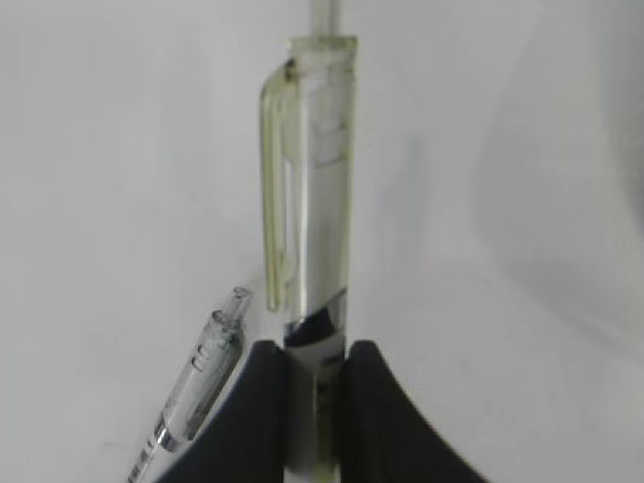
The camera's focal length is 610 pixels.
Comparing how far the spot at column 460, row 55 and the spot at column 87, row 473 are from the camera, the nearer is the spot at column 460, row 55.
The z-distance from the camera to the spot at column 20, row 245 is 216 mm.
The camera sees the spot at column 73, row 181 at a depth of 210 mm.
The distance between the lens and the spot at column 214, row 134 is 204 mm.
The camera depth at the spot at column 639, row 471 is 219 mm.
The distance from the camera to the spot at column 531, row 208 is 202 mm.
